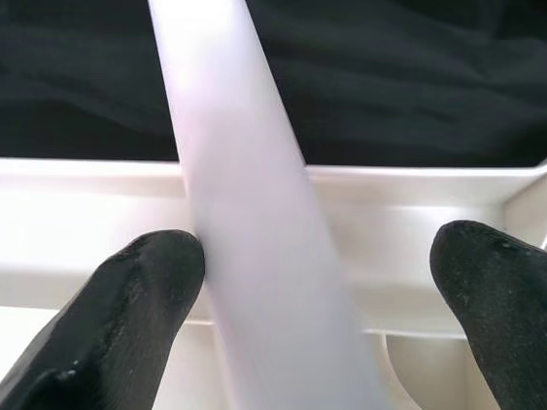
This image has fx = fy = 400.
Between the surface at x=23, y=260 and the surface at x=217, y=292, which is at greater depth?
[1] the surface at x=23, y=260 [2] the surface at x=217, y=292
1
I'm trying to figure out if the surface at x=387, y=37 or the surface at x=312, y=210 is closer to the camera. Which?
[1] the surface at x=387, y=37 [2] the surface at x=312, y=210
2
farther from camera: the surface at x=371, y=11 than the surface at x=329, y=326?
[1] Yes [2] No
1
